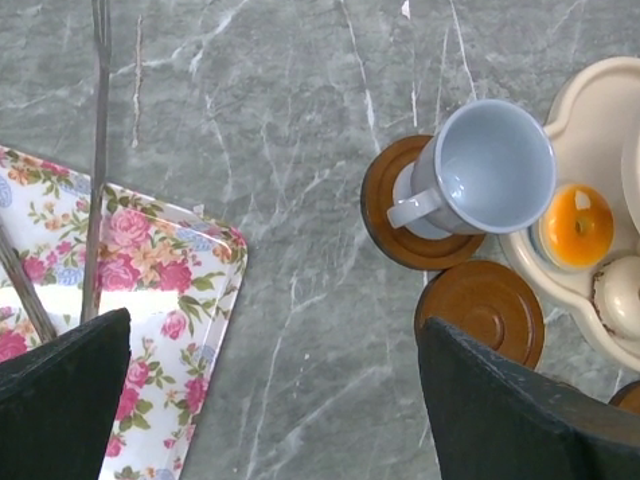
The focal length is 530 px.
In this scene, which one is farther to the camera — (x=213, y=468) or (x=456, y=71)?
(x=456, y=71)

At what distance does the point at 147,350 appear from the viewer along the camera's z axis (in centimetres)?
35.9

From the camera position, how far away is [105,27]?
15.48 inches

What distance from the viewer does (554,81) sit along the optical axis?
491 millimetres

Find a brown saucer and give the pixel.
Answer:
[397,226]

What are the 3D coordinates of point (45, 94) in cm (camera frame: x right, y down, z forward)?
(-19.9, -10.5, 37.3)

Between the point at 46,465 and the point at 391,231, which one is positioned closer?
the point at 46,465

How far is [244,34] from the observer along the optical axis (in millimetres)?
421

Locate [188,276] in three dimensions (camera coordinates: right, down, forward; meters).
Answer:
(-0.095, 0.026, 0.375)

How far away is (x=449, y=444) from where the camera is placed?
118mm

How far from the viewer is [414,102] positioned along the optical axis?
17.72 inches

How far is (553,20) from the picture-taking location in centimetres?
50.2

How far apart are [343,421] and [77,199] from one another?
252 millimetres

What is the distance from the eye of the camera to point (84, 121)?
1.238ft

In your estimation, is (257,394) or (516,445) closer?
(516,445)

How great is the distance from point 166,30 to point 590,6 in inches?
15.57

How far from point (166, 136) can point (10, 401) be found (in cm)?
33.0

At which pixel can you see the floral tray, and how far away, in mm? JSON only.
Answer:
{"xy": [155, 340], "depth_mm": 362}

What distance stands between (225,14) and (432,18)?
180 mm
